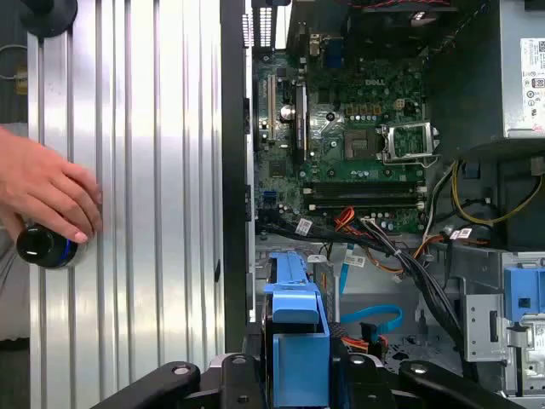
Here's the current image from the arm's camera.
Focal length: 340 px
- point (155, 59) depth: 462 mm
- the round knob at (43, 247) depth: 404 mm
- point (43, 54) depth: 462 mm
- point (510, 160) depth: 435 mm
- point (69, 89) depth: 460 mm
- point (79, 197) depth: 423 mm
